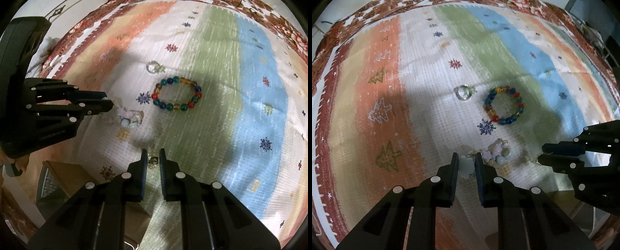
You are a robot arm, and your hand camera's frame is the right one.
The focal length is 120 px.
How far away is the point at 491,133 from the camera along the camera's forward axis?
15.5cm

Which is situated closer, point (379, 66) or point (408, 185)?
point (408, 185)

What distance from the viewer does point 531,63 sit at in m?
0.216

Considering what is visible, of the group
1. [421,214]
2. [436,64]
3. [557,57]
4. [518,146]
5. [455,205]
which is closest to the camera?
[421,214]

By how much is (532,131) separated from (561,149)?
0.056 m

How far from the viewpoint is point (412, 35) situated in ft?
0.682

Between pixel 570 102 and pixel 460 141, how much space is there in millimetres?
251

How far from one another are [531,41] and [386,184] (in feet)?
1.471

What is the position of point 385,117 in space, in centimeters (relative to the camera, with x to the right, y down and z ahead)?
(-11.0, -1.0, 14.3)

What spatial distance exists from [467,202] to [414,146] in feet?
0.299

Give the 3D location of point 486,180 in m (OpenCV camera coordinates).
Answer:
(0.014, 0.038, 0.078)

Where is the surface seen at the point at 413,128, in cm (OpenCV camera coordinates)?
(-6.6, 0.4, 14.4)

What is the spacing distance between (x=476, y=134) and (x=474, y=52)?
0.157m

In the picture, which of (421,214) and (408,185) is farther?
(408,185)

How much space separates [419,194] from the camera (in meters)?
0.062

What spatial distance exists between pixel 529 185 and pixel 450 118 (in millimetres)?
141

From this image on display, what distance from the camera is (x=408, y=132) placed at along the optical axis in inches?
5.57

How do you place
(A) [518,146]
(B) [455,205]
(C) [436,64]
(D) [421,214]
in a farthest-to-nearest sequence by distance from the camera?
1. (C) [436,64]
2. (A) [518,146]
3. (B) [455,205]
4. (D) [421,214]

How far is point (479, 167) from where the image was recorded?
0.311 feet

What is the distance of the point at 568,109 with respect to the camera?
18.8 cm

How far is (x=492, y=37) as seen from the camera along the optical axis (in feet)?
0.752

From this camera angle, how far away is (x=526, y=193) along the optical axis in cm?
6.5

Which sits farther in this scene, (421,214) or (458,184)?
(458,184)
